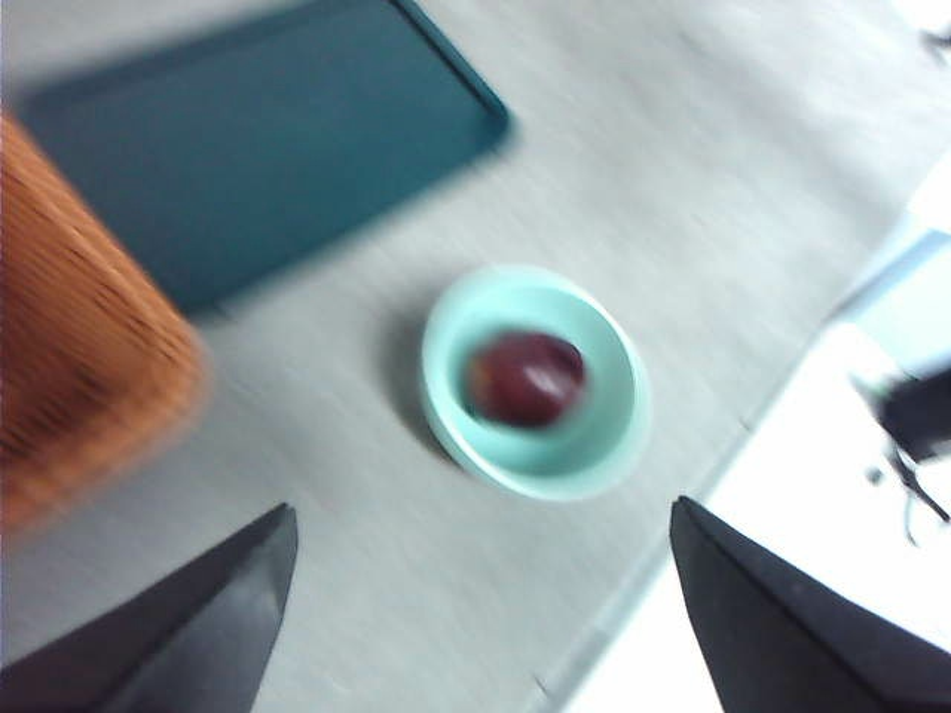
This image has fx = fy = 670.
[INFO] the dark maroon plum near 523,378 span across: 2.5 inches
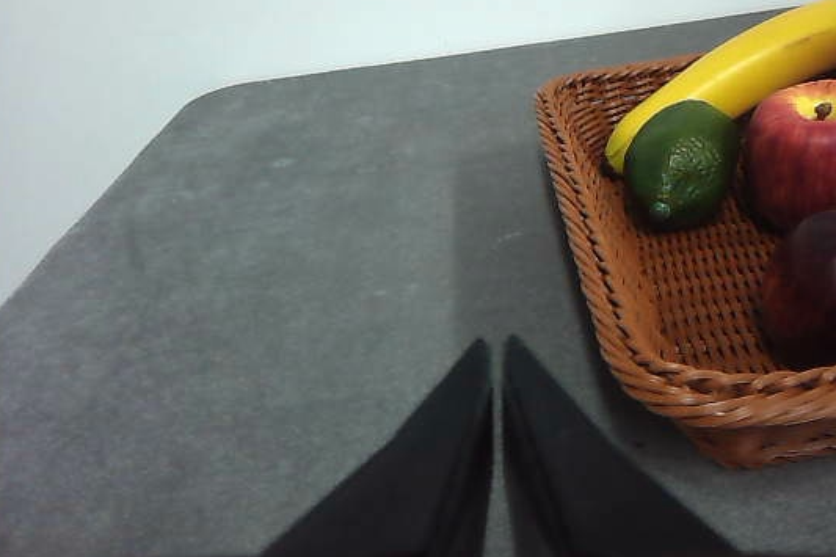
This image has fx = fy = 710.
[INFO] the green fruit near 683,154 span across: 2.1 inches
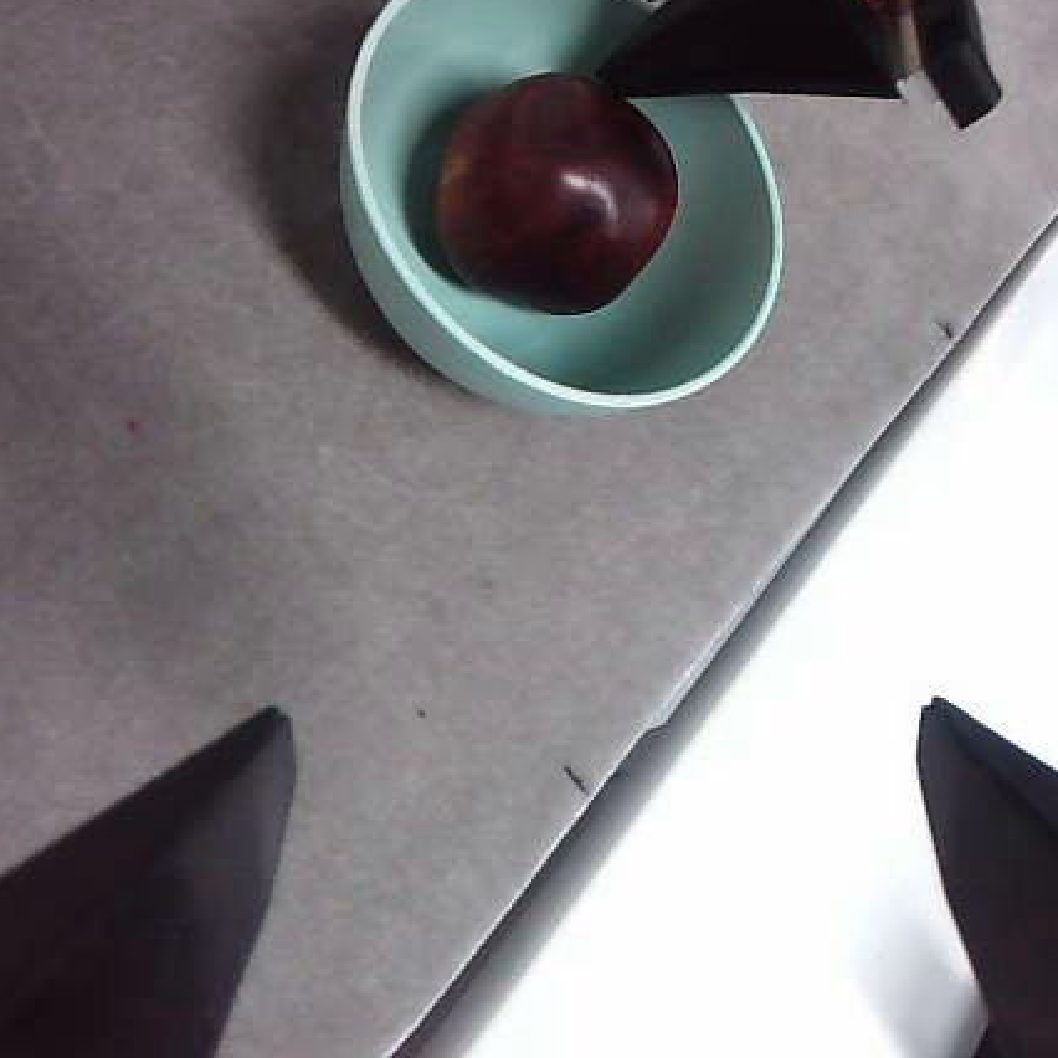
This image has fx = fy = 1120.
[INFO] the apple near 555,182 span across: 2.3 inches
